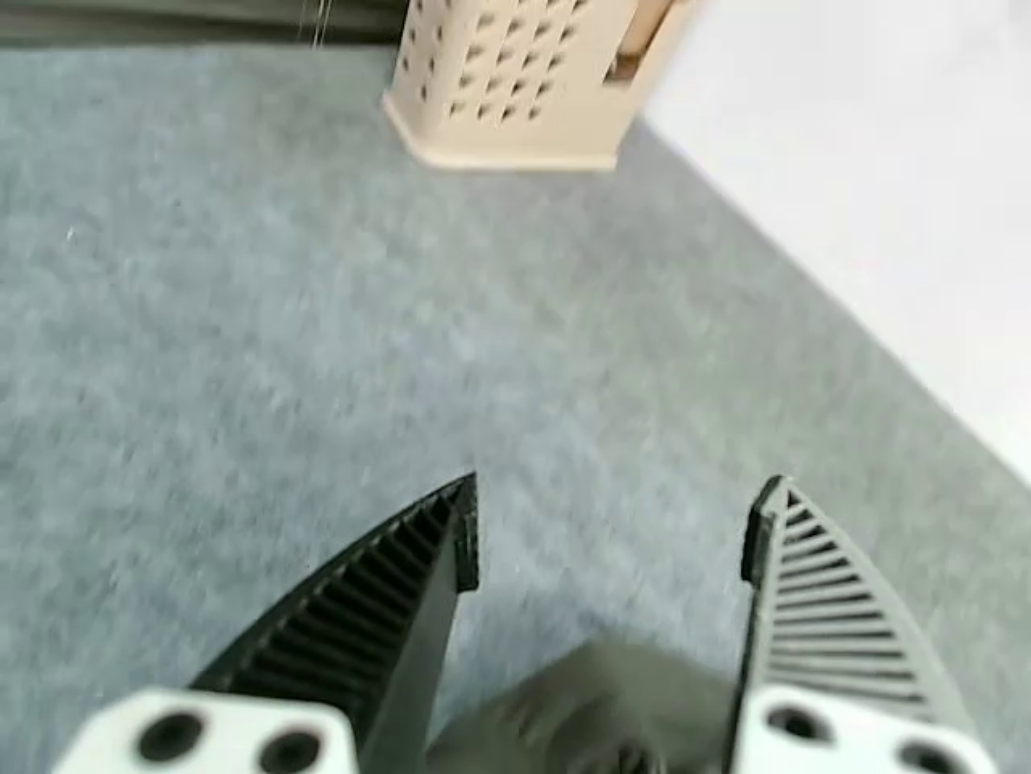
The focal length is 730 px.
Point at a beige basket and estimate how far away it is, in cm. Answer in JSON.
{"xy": [511, 81], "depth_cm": 37.5}
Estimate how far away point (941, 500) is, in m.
0.366
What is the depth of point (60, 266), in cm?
26.7
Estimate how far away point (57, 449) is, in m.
0.223
